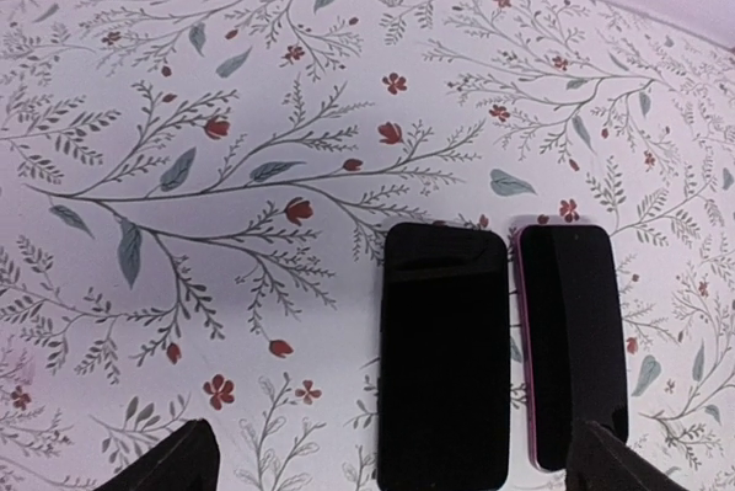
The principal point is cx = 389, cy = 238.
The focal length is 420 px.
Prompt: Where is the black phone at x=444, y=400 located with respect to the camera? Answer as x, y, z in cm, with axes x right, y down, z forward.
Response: 2.8, 8.3, 20.3

